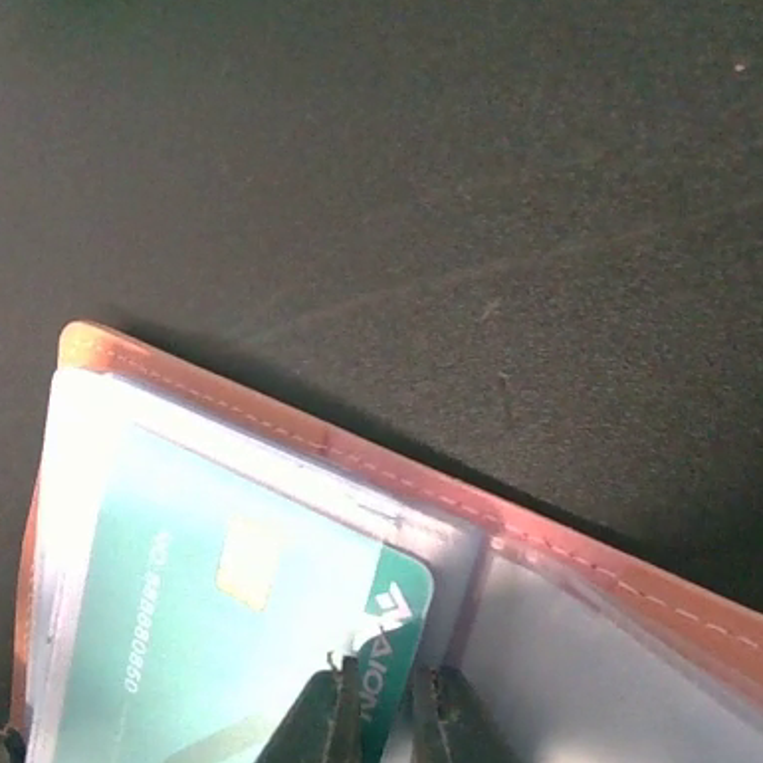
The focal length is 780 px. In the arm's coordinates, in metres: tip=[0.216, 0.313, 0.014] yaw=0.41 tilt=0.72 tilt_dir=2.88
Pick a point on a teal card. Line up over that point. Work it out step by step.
Teal card: pixel (226, 587)
Going straight down, the gripper lands at: (389, 710)
Gap right in the image: about -0.023 m
Gap up in the image: about 0.013 m
Image right, in the arm's axes = (cos(yaw), sin(yaw)) = (cos(0.41), sin(0.41)) = (0.917, 0.399)
Image up, in the arm's axes = (-sin(yaw), cos(yaw)) = (-0.399, 0.917)
Move = gap right * image right + gap up * image up = -0.023 * (0.917, 0.399) + 0.013 * (-0.399, 0.917) = (-0.026, 0.003) m
Goal = tip + move = (0.216, 0.313) + (-0.026, 0.003) = (0.190, 0.316) m
Distance to move = sqrt((-0.026)^2 + 0.003^2) = 0.026 m
Lined up before moving (within 0.02 m)? 0.026 >= 0.02, so no
